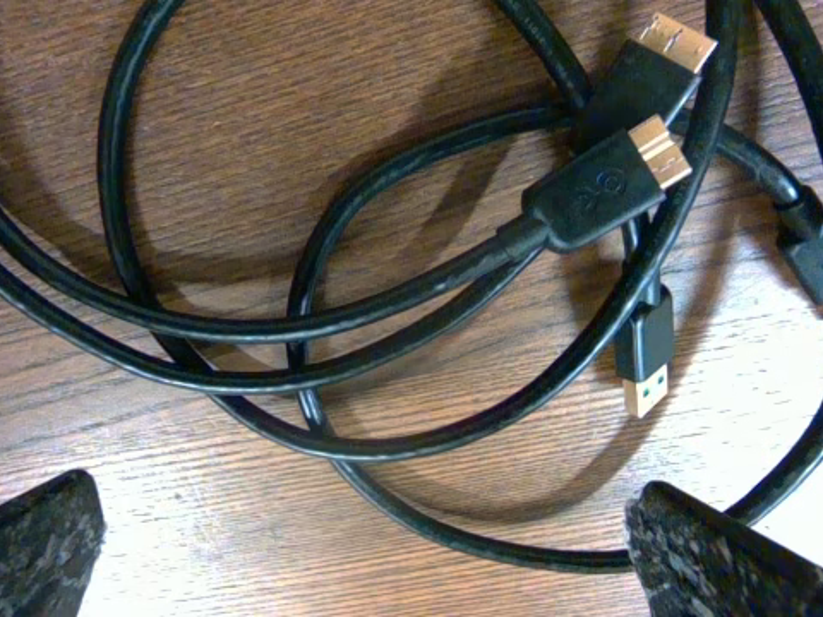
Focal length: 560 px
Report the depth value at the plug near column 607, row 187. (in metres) 0.10 m
